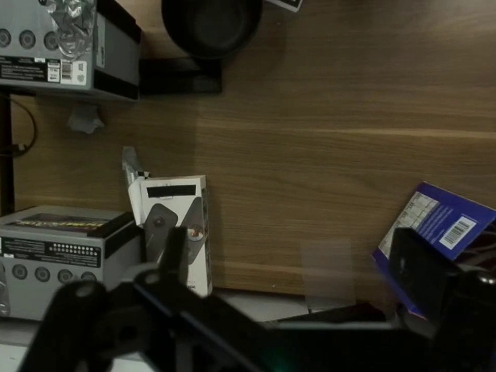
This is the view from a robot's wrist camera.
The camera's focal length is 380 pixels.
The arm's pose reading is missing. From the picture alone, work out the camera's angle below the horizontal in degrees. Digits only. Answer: 81
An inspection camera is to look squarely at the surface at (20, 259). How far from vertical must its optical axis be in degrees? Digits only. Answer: 1
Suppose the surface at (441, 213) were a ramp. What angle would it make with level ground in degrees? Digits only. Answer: 90
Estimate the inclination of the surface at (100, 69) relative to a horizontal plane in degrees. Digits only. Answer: 89
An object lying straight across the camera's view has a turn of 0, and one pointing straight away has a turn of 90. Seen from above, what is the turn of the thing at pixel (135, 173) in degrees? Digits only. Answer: 67
